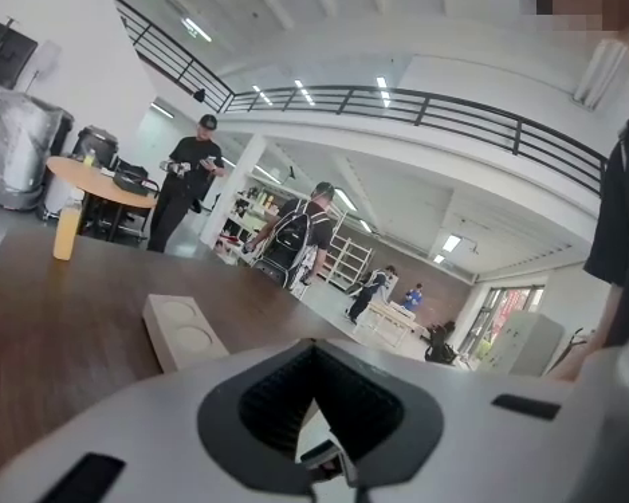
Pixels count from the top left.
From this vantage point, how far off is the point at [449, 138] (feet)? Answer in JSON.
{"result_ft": 5.8}

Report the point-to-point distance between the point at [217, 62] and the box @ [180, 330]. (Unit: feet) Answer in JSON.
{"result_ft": 27.9}

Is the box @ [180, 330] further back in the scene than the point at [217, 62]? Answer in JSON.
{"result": false}

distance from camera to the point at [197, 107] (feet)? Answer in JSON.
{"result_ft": 12.4}

